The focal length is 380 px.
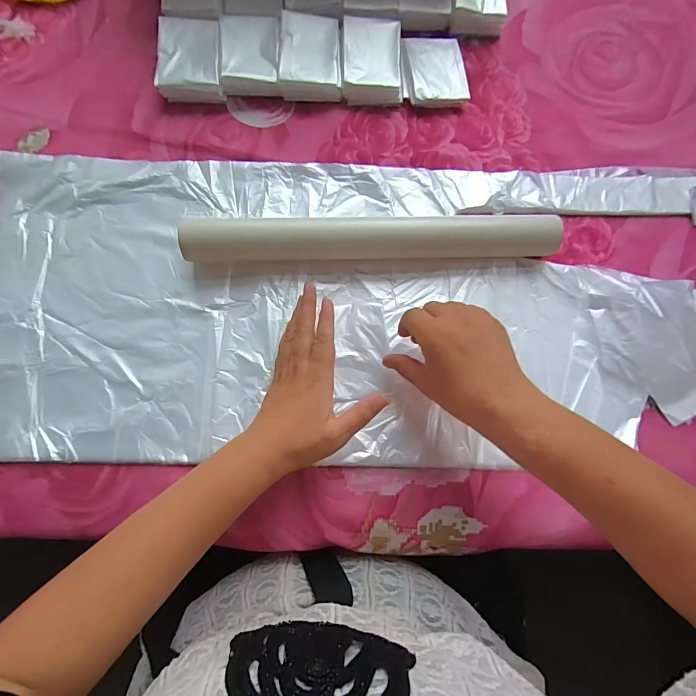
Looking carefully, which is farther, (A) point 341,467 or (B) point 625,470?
(A) point 341,467

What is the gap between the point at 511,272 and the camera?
389mm

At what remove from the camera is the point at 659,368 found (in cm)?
36.0

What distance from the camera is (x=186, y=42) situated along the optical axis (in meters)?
0.401

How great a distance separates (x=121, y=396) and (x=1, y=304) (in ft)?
0.467

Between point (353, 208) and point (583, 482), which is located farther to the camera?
point (353, 208)

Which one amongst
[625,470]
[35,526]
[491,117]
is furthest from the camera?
[491,117]

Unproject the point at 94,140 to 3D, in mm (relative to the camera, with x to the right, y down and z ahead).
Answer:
(-266, -217, 398)

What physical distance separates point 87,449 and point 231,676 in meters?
0.235

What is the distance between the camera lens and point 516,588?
44.2cm

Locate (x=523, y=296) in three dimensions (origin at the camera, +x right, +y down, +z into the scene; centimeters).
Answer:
(17.5, -5.1, 38.4)

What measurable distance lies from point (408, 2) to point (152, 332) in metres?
0.450

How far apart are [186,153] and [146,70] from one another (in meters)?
0.117

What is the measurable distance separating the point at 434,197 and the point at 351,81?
15.3 centimetres

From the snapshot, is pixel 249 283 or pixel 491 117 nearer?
pixel 249 283

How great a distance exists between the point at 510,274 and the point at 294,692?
0.372 meters

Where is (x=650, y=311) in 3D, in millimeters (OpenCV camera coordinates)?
(278, -33, 356)

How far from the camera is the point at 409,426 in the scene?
1.159 ft

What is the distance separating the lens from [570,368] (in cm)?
37.3

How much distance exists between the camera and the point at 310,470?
13.39 inches

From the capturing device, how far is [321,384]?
0.310 metres

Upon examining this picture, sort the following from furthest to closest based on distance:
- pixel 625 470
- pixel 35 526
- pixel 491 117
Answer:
pixel 491 117 → pixel 35 526 → pixel 625 470

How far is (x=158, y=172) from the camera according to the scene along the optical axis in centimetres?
38.9
